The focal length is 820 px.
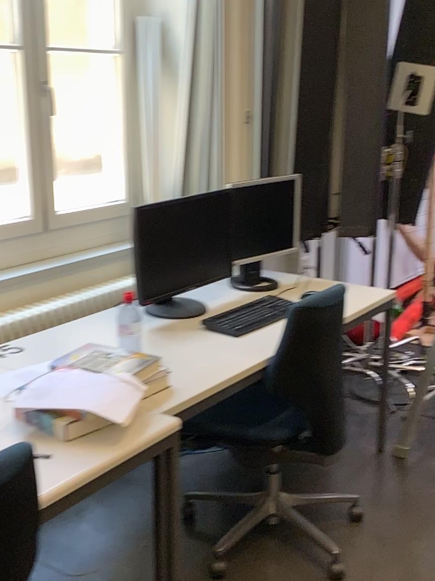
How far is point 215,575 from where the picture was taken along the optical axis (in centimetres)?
268

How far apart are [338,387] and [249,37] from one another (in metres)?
1.76

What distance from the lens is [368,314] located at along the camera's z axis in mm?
3617

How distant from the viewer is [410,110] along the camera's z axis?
4.01 metres

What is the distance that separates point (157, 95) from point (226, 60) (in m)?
0.43

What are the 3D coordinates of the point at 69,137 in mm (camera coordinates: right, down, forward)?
(-716, -739, 3925)

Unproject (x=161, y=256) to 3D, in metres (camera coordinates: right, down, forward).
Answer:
(-0.21, -0.12, 2.99)

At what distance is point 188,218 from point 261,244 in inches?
20.7

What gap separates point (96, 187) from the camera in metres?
4.02

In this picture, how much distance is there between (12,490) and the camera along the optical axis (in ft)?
4.89

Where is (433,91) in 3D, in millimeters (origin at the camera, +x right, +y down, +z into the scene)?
(1066, -980, 4014)

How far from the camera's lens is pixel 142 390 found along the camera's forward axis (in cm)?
228

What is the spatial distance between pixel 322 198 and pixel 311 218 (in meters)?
0.10

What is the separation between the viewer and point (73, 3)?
4.03m

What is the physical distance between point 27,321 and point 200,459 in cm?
93

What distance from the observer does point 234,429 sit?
2.81m

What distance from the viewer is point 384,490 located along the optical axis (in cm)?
327
